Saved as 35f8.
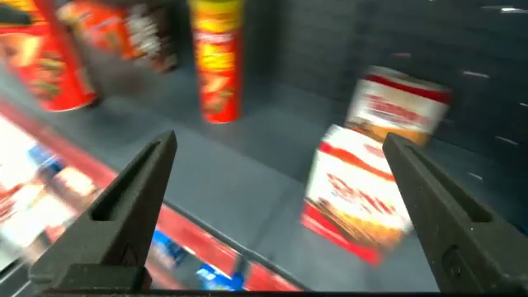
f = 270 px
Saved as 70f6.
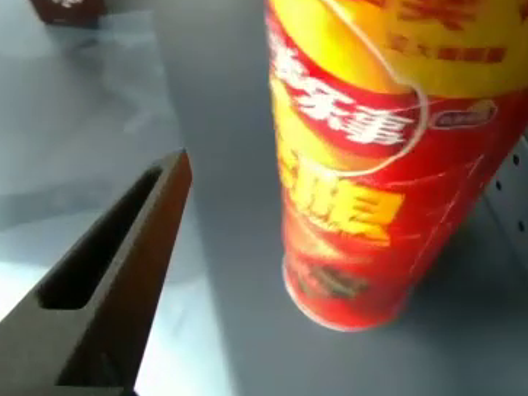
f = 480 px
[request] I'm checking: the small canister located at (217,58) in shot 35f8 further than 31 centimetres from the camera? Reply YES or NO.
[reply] YES
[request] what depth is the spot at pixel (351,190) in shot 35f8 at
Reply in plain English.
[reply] 26.9 centimetres from the camera.
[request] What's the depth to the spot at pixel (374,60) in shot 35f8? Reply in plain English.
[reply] That's 42.2 centimetres.
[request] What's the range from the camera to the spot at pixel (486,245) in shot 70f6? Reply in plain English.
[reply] It's roughly 25.1 centimetres from the lens.
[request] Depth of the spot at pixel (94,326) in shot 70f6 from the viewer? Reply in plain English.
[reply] Its depth is about 8.0 centimetres.
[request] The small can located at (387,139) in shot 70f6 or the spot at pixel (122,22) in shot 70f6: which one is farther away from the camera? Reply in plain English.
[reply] The spot at pixel (122,22) in shot 70f6 sits farther back.
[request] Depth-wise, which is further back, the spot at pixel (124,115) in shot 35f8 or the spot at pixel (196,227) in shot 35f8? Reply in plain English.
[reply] The spot at pixel (124,115) in shot 35f8, I'd say.
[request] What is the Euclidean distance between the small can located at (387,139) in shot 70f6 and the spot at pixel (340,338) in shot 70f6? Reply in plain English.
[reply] Around 16.9 centimetres, point to point.
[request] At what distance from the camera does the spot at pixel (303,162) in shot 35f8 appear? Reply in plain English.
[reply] It's about 42.9 centimetres away.
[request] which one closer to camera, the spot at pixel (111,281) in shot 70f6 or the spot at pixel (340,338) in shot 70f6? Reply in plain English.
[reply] The spot at pixel (111,281) in shot 70f6, by the look of it.
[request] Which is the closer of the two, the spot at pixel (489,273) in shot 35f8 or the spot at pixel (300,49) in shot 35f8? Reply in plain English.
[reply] I'd say the spot at pixel (489,273) in shot 35f8.
